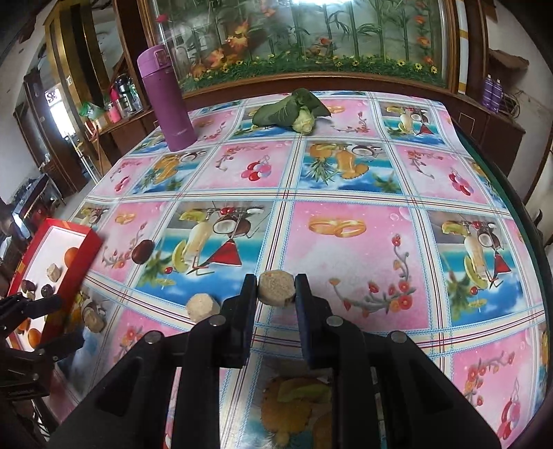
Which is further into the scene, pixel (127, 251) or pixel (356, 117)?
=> pixel (356, 117)
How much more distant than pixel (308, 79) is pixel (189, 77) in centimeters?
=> 15.4cm
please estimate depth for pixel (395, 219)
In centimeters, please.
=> 18.7cm
